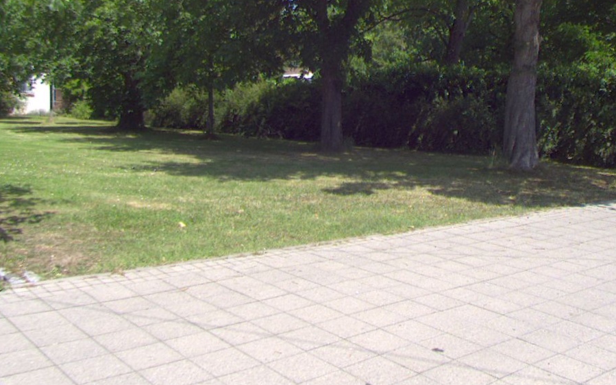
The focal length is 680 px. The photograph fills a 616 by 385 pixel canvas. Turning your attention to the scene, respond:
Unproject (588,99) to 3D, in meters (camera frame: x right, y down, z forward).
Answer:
(6.90, -2.18, 16.38)

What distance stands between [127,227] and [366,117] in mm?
15441

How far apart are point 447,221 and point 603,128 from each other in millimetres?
9678

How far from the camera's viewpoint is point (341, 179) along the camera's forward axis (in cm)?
1151

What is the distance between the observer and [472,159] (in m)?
16.0

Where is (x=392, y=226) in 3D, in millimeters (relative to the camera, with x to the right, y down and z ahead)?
(935, 348, 7474)

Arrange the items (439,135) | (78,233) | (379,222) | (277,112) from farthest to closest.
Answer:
(277,112)
(439,135)
(379,222)
(78,233)

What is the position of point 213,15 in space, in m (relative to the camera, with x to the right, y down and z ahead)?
(-2.23, -4.03, 15.87)

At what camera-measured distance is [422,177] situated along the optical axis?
39.8 feet

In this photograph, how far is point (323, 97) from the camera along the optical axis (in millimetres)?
17691

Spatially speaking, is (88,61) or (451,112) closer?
(451,112)

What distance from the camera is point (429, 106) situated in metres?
19.8

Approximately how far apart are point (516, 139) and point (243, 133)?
533 inches

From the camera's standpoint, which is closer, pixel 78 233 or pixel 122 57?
pixel 78 233

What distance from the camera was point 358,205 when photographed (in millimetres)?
8757

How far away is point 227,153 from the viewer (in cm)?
1656

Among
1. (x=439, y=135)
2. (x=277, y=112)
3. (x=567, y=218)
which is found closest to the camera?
(x=567, y=218)

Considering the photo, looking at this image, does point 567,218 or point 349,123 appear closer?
point 567,218

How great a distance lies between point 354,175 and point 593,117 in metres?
7.32

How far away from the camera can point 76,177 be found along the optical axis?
34.1 ft

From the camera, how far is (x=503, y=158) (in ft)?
44.4

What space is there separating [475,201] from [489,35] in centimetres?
2994

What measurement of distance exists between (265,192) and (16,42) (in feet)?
88.2
